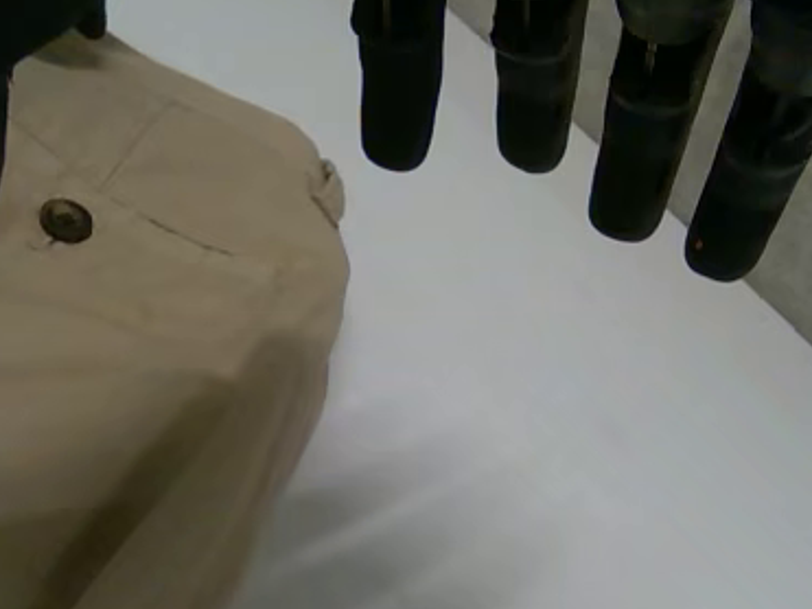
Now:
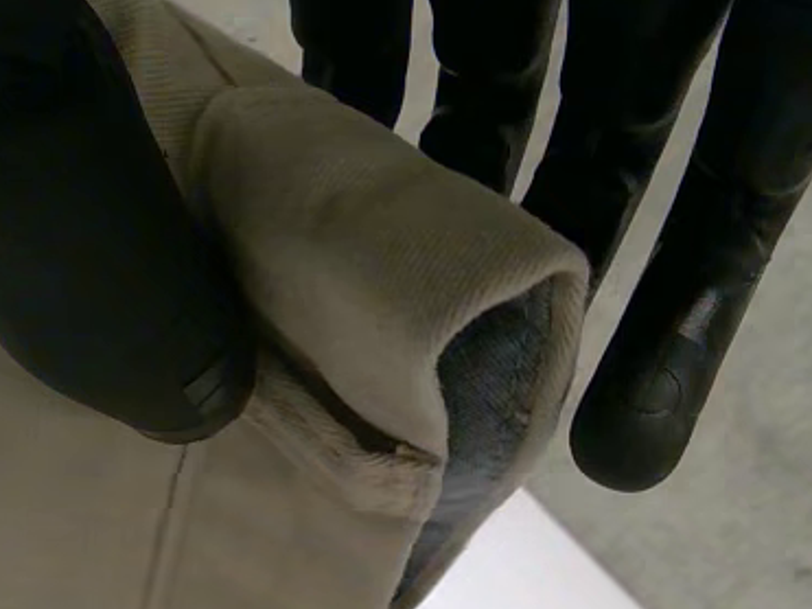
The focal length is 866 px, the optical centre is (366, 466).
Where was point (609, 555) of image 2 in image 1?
out of view
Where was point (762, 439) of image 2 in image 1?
out of view
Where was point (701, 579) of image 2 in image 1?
out of view
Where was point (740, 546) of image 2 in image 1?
out of view
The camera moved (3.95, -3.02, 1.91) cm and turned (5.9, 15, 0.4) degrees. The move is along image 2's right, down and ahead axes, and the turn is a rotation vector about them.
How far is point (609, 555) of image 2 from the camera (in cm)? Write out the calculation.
In image 1: out of view, so can't triangulate
Depth by eye ≈ 68.3 cm
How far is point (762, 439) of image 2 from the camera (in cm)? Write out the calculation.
In image 1: out of view, so can't triangulate
Depth by eye ≈ 62.1 cm
